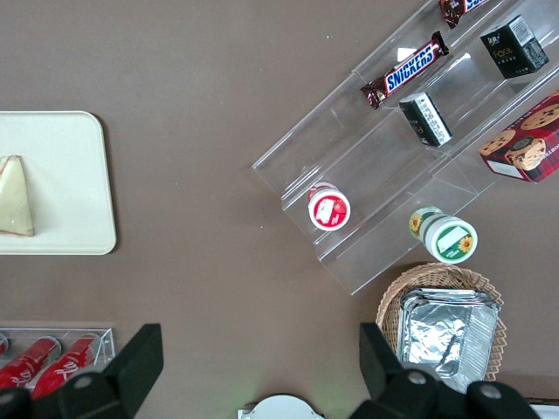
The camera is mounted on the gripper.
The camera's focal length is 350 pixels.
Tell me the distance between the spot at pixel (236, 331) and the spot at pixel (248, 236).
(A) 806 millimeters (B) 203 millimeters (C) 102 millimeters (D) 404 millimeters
(B)
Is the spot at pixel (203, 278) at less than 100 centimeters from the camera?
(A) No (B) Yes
(B)
